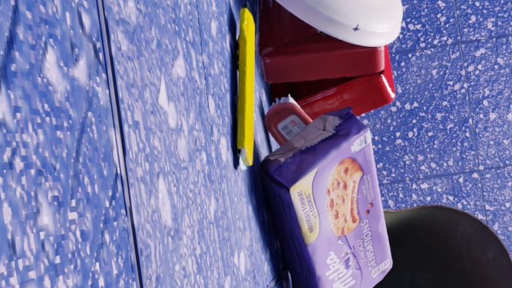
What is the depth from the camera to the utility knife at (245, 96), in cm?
52.8
